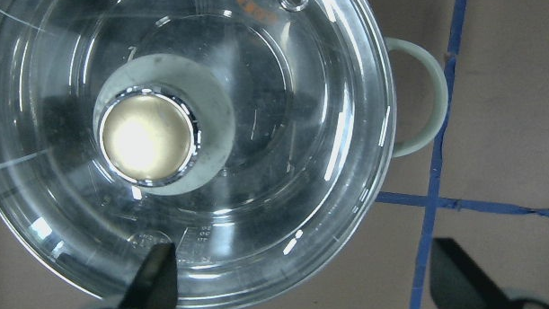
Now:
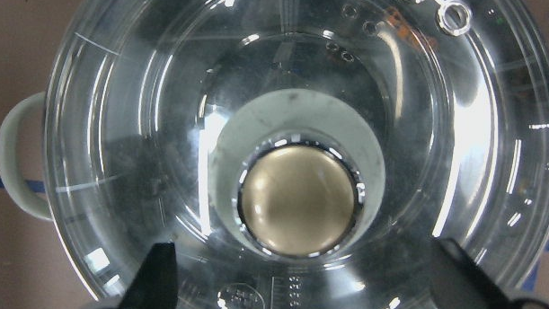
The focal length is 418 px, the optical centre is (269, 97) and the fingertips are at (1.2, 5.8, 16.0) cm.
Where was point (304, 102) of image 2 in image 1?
[166, 64]
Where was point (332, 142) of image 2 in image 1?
[181, 94]
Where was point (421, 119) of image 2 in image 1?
[313, 89]
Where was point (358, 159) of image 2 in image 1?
[210, 109]
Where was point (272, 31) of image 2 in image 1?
[189, 12]
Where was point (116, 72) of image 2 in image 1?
[40, 42]
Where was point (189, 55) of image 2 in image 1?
[117, 30]
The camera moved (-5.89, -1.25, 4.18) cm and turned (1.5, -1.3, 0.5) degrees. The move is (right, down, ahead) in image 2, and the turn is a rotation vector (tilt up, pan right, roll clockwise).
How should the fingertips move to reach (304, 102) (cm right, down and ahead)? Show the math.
Same point in image 1: (166, 64)
Lens distortion: small
Without the rotation = (166, 64) rotated by (-1.5, 1.3, -0.5) degrees = (176, 76)
Parallax in x = 176 − 304 = -128 px
Pixels from centre = 176 − 269 = -93 px
Depth = (focal length × move right − pixels from centre × move ahead) ÷ parallax = (418 × (-5.89) − (-93) × 4.18) ÷ (-128) = (-2462.02 − (-388.74)) ÷ (-128) = -2073.28 ÷ (-128) = 16.2 cm
Right of the camera = (x − centre x) × depth ÷ focal length = (304 − 269) × 16.2 ÷ 418 = 1.4 cm
Down from the camera = (y − centre y) × depth ÷ focal length = (102 − 97) × 16.2 ÷ 418 = 0.2 cm
Offset = (right, down, depth) − fingertips = (1.4, 0.2, 16.2) − (1.2, 5.8, 16.0) = (0.2, -5.6, 0.2) cm
Between the fingers? no
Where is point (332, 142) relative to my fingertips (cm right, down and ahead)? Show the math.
Same point in image 1: (181, 94)
Lens distortion: small
Without the rotation = (181, 94) rotated by (-1.5, 1.3, -0.5) degrees = (191, 106)
Parallax in x = 191 − 332 = -141 px
Pixels from centre = 191 − 269 = -78 px
Depth = (focal length × move right − pixels from centre × move ahead) ÷ parallax = (418 × (-5.89) − (-78) × 4.18) ÷ (-141) = (-2462.02 − (-326.04)) ÷ (-141) = -2135.98 ÷ (-141) = 15.1 cm
Right of the camera = (x − centre x) × depth ÷ focal length = (332 − 269) × 15.1 ÷ 418 = 2.3 cm
Down from the camera = (y − centre y) × depth ÷ focal length = (142 − 97) × 15.1 ÷ 418 = 1.6 cm
Offset = (right, down, depth) − fingertips = (2.3, 1.6, 15.1) − (1.2, 5.8, 16.0) = (1.1, -4.2, -0.9) cm
Between the fingers? no
